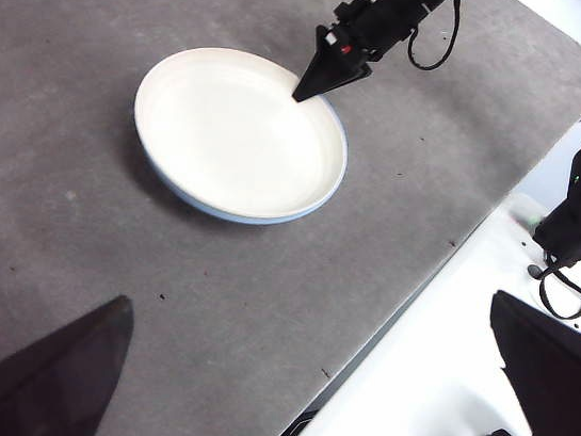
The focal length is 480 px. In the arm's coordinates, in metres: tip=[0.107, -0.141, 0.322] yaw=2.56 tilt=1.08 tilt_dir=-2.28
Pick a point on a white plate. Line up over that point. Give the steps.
White plate: at (245, 152)
Going straight down, the gripper lands: below the picture
Error right in the picture ≈ -0.014 m
Error up in the picture ≈ 0.307 m
Picture right, in the arm's axes = (cos(yaw), sin(yaw)) = (cos(2.56), sin(2.56)) = (-0.836, 0.549)
Picture up, in the arm's axes = (-sin(yaw), cos(yaw)) = (-0.549, -0.836)
Move = error right · picture right + error up · picture up = -0.014 · (-0.836, 0.549) + 0.307 · (-0.549, -0.836) = (-0.157, -0.264) m
Goal = tip + move = (0.107, -0.141) + (-0.157, -0.264) = (-0.050, -0.405) m
Distance to move = √((-0.157)² + (-0.264)²) = 0.307 m
Lined up before moving (within 0.02 m)? 0.307 ≥ 0.02, so no
